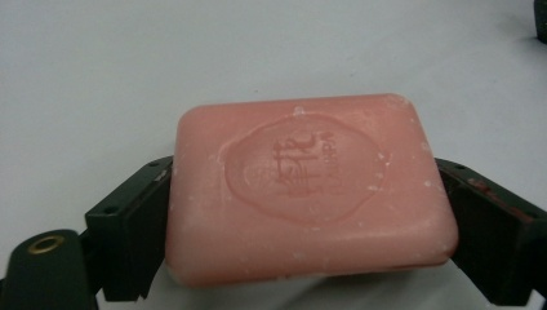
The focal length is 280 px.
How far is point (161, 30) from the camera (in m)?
0.14
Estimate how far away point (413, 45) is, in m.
0.14
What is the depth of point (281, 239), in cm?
6.4
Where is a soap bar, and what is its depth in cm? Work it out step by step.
Pixel: (308, 195)
Endpoints: (171, 198), (438, 176)
Span in pixels = √((438 - 171)² + (198 - 176)²) = 268 px
True span ≈ 6.8 cm
Distance = focal length · true span / span in pixels = 280 · 6.8 / 268 = 7.1 cm
